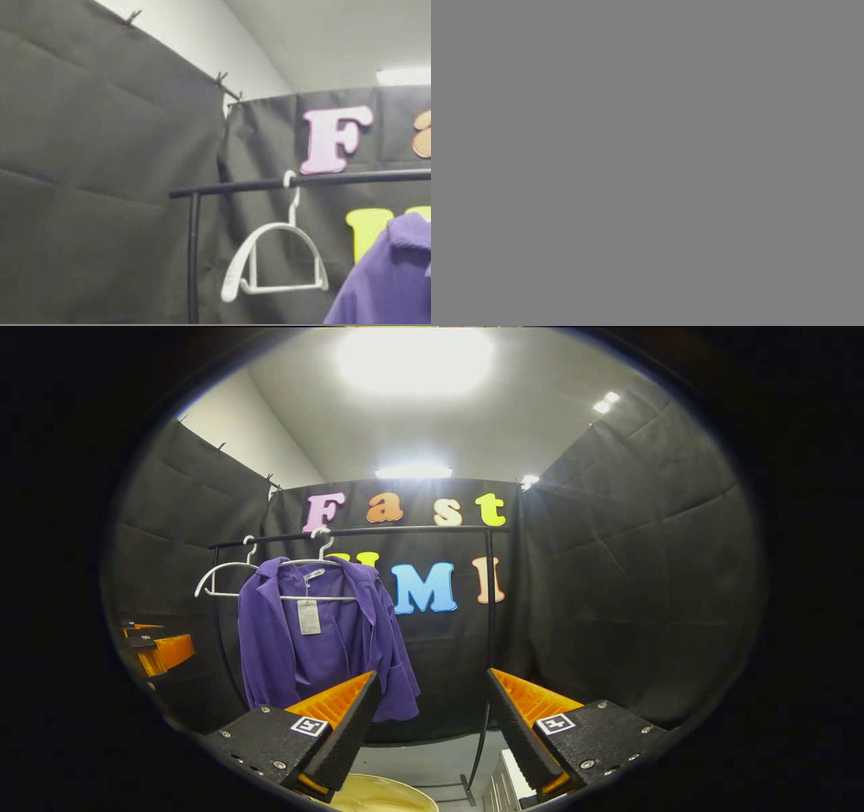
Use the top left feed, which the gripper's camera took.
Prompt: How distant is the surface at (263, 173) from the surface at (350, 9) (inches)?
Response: 73.9 inches.

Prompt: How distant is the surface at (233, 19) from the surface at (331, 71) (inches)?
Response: 49.9 inches.

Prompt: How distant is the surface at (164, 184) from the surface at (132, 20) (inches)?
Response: 31.4 inches.

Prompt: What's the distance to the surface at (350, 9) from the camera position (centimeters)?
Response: 243.1 centimeters.

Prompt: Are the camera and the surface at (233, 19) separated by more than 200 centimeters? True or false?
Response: True.

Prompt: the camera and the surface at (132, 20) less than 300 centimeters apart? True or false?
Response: True.

